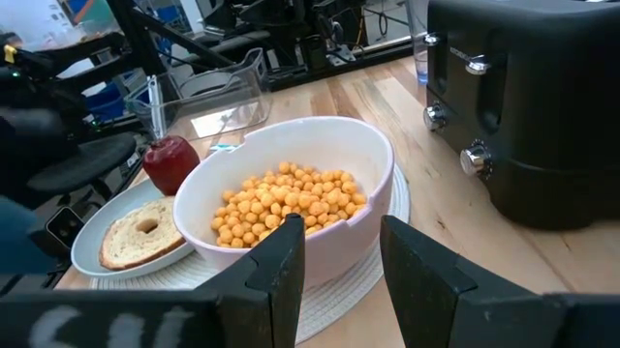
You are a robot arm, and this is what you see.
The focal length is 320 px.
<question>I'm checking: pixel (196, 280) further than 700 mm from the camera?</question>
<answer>no</answer>
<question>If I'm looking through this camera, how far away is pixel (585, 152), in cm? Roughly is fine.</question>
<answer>22 cm</answer>
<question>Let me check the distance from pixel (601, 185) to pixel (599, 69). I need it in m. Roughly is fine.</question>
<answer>0.09 m</answer>
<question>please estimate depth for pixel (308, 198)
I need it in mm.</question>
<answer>281 mm</answer>
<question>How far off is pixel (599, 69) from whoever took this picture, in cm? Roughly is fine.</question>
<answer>19 cm</answer>
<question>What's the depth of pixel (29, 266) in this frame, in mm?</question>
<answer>376 mm</answer>
